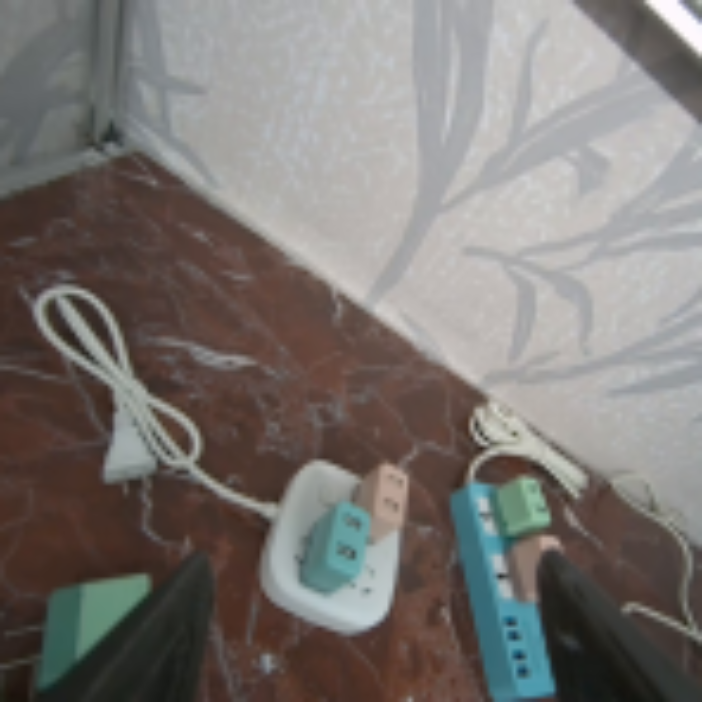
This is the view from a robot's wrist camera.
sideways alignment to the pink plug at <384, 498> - 1 cm to the right
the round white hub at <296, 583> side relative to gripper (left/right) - left
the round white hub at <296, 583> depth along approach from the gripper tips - 11 cm
